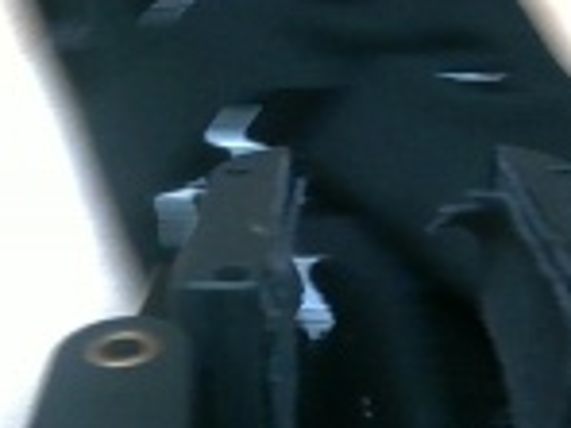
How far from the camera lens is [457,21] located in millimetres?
172

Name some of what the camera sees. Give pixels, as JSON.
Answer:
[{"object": "glove", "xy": [368, 140]}]

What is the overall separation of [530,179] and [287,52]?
0.076 meters

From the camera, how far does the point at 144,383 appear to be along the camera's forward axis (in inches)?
2.75

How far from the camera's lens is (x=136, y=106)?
5.97 inches

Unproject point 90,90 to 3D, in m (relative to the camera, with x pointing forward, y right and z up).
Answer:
(0.156, -0.035, 0.023)

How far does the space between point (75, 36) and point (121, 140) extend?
28 mm

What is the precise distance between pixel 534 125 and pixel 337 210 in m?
0.045

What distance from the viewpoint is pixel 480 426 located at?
121 millimetres

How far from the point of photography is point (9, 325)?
0.141 meters

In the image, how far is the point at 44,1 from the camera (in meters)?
0.168

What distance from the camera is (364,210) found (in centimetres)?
14.4

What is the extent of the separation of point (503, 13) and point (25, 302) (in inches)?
4.37

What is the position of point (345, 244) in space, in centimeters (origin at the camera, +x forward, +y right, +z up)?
(14.1, 1.0, -0.5)

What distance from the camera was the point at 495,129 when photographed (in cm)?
15.9
